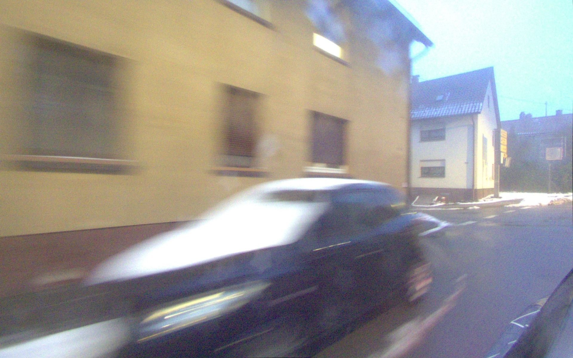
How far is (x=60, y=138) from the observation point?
3929mm

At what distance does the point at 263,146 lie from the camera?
611cm

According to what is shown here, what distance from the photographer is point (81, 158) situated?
390cm

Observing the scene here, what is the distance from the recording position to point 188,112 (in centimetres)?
494

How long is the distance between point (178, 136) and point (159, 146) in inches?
13.9

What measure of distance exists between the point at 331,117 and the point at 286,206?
4.47 metres

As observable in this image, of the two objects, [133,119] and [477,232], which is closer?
[133,119]

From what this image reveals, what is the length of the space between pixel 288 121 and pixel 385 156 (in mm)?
4453

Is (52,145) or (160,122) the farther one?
(160,122)

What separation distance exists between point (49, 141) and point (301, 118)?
15.3 feet

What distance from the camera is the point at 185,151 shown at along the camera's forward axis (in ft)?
16.1

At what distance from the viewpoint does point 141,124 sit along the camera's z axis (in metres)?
4.46

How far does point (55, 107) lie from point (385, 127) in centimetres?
857

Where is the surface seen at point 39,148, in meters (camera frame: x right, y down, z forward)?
(-3.08, -0.33, 3.76)

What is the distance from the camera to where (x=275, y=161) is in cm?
630

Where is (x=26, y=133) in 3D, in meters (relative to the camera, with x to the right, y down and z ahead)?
(-3.18, -0.51, 3.68)

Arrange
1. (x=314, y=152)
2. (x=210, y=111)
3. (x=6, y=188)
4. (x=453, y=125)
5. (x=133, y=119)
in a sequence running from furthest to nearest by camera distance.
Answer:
(x=453, y=125) → (x=314, y=152) → (x=210, y=111) → (x=133, y=119) → (x=6, y=188)

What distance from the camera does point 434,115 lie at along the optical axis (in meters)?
22.1

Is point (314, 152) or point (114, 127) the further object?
point (314, 152)

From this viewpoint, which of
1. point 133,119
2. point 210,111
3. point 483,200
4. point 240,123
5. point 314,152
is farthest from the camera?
point 483,200

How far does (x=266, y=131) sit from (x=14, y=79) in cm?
389

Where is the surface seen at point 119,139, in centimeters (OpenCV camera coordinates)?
(-243, -51, 440)

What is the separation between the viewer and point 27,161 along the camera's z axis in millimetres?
3550
